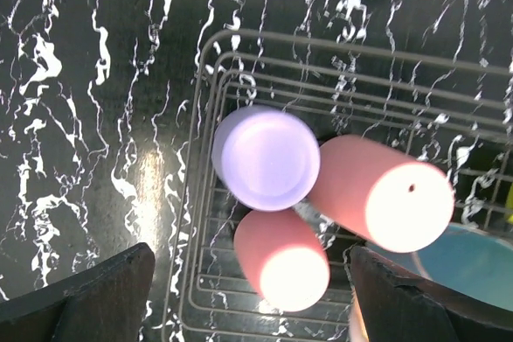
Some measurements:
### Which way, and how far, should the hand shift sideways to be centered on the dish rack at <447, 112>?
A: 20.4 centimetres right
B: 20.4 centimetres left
A

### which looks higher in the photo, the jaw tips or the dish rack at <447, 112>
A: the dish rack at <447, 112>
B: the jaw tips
A

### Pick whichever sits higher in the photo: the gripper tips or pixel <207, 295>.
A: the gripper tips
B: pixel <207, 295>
A

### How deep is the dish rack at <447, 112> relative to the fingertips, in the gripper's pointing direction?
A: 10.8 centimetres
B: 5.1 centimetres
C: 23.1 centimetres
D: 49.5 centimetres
C

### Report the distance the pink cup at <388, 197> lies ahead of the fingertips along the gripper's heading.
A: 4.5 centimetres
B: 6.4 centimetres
B

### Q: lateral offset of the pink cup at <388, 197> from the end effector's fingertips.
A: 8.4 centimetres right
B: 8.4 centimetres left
A

